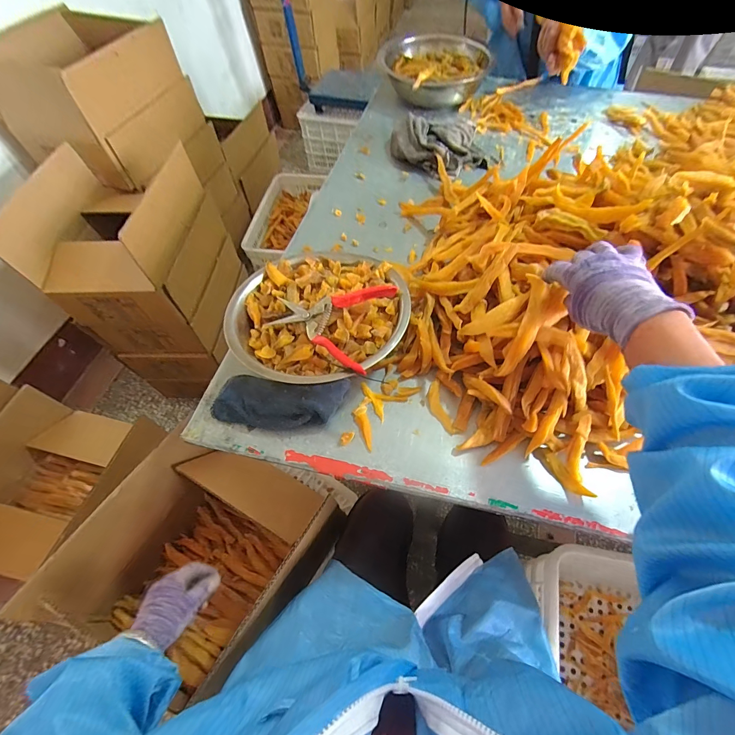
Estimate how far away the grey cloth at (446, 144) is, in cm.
80.8
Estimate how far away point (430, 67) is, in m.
0.91
